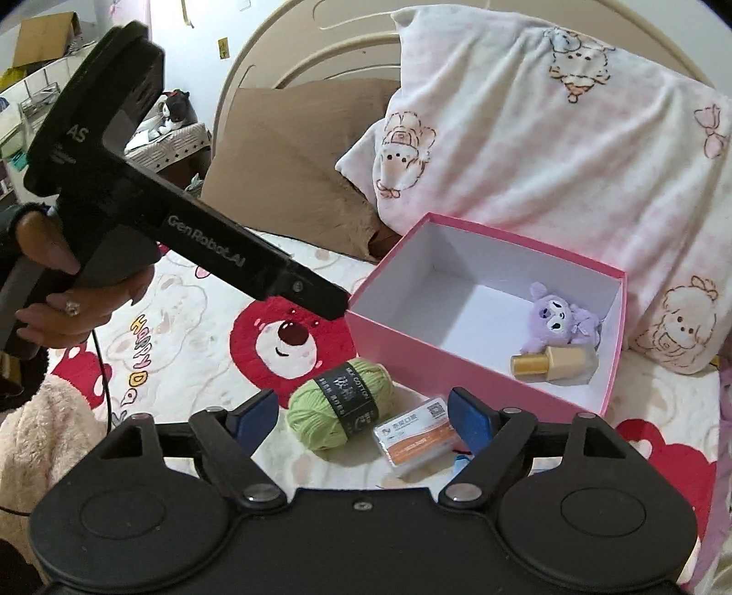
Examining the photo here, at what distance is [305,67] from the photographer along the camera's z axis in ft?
2.13

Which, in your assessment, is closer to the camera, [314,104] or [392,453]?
[392,453]

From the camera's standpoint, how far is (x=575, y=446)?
2.66 inches

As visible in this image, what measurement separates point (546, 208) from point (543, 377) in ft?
0.69

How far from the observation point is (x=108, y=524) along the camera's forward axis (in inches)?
1.54

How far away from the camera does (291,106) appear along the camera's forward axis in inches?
24.54

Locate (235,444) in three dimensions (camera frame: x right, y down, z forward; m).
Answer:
(-0.030, 0.030, 0.072)

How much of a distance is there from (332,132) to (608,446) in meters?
0.61

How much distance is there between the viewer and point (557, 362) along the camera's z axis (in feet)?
1.13

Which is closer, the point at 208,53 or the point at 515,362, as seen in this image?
the point at 515,362

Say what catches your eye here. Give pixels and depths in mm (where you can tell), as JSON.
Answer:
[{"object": "green yarn ball", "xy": [341, 403], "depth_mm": 329}, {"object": "orange-white pack", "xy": [417, 435], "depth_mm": 325}, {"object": "box", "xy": [412, 339]}]

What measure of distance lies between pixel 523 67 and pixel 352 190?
0.34 metres

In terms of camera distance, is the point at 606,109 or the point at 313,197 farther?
the point at 313,197

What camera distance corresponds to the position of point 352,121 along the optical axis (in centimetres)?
52.5

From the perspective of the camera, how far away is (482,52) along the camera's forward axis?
1.067 ft

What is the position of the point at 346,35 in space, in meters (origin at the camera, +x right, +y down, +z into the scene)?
(-0.033, -0.581, 0.532)

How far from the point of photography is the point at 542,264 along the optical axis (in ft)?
1.27

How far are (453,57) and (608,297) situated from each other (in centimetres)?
37.1
